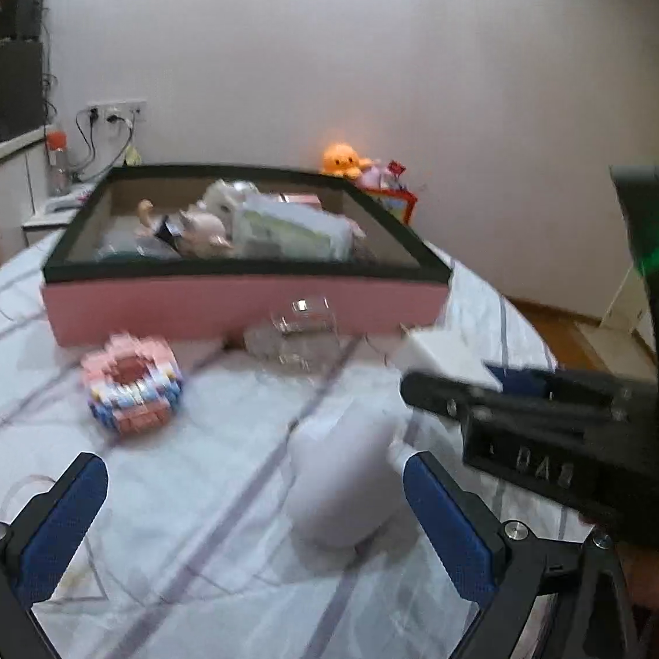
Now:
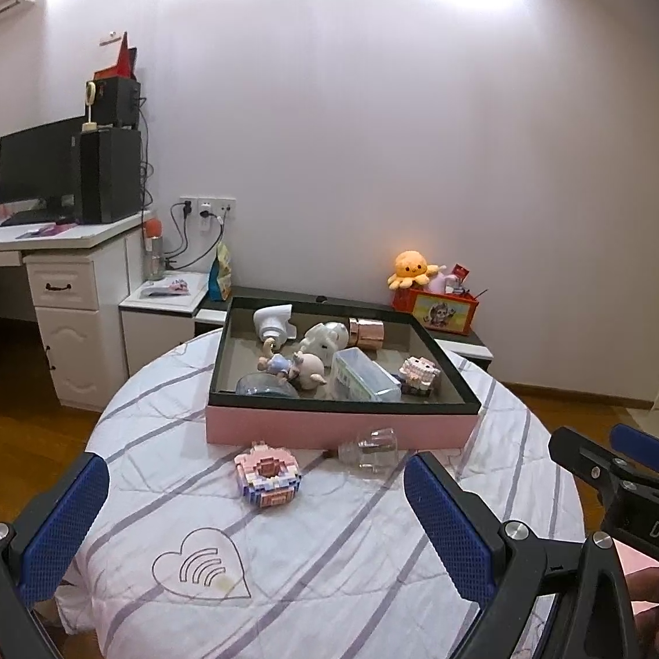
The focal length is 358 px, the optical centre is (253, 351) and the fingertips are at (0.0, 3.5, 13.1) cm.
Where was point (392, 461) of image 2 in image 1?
[331, 351]
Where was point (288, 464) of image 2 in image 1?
[160, 362]
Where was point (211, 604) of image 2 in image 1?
[45, 611]
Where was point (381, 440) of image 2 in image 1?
[311, 317]
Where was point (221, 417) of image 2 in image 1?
[67, 300]
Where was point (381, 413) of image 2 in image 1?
[309, 275]
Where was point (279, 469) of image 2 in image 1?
[146, 370]
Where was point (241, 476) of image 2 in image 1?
[87, 386]
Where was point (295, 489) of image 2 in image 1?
[172, 402]
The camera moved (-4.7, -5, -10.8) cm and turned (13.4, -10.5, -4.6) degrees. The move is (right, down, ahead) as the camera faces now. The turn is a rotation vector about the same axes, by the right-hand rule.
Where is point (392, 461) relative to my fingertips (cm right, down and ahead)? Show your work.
Match in image 1: (331, 351)
Lens distortion: too large to triangulate
Estimated depth ≈ 31.0 cm
Right of the camera ≈ 13.2 cm
Down from the camera ≈ 10.4 cm
Offset = (right, down, depth) - fingertips = (13.2, 10.4, 31.0) - (0.0, 3.5, 13.1) = (13.2, 6.9, 17.9) cm
Between the fingers? no
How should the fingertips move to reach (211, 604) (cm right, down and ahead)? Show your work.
Match in image 1: (45, 611)
Lens distortion: too large to triangulate
Estimated depth ≈ 19.4 cm
Right of the camera ≈ -2.8 cm
Down from the camera ≈ 16.9 cm
Offset = (right, down, depth) - fingertips = (-2.8, 16.9, 19.4) - (0.0, 3.5, 13.1) = (-2.8, 13.4, 6.3) cm
Between the fingers? no
